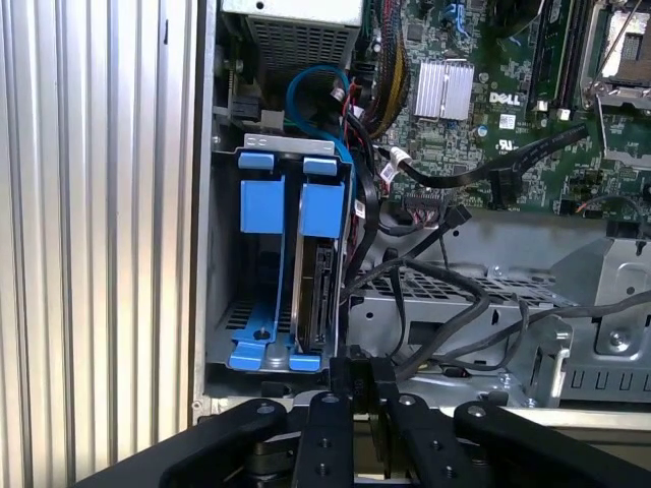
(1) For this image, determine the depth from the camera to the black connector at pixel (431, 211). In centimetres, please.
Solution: 34.0 centimeters.
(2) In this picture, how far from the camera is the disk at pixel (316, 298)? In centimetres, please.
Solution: 21.5 centimeters.
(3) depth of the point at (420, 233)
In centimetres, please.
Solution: 35.3 centimeters.
